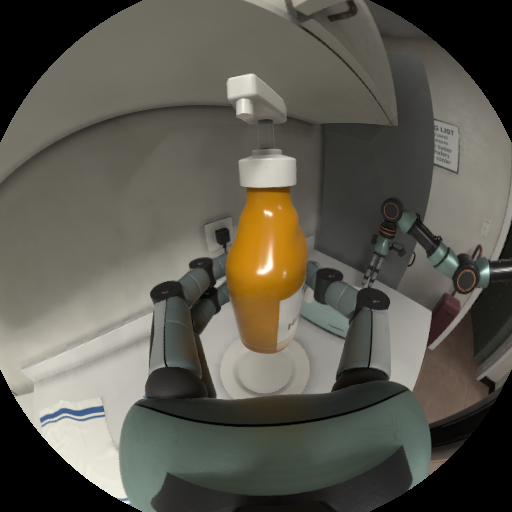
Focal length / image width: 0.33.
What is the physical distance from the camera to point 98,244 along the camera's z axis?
10.18 inches

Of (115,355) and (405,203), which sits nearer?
(115,355)

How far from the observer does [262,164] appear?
0.069 m

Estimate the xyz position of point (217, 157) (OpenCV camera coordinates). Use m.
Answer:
(-0.096, -0.245, 0.362)

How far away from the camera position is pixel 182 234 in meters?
0.392

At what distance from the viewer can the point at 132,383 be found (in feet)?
0.870

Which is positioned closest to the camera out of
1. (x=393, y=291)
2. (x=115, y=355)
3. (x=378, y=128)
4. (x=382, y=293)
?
(x=382, y=293)

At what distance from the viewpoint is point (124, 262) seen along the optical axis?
0.316 metres

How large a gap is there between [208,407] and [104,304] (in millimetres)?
486

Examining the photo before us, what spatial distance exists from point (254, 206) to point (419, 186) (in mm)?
636

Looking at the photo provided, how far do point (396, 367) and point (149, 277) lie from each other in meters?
0.694

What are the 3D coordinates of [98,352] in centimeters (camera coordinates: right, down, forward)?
(-48.6, 29.8, 29.4)

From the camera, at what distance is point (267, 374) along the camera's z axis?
32.0 centimetres

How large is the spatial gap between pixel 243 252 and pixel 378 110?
1.560 feet

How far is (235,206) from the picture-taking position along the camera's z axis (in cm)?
45.7

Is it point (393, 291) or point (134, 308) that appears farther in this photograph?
point (393, 291)

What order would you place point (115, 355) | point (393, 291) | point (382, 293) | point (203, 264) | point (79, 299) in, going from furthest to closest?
point (393, 291), point (115, 355), point (79, 299), point (203, 264), point (382, 293)

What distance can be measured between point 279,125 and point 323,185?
0.362 meters

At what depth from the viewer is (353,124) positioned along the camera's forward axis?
1.391 ft

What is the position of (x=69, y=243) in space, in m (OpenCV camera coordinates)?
(-0.409, -0.027, 0.205)

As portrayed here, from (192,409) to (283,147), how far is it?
59.7 centimetres

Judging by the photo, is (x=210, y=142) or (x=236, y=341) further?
(x=236, y=341)

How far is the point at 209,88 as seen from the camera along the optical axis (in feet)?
0.632
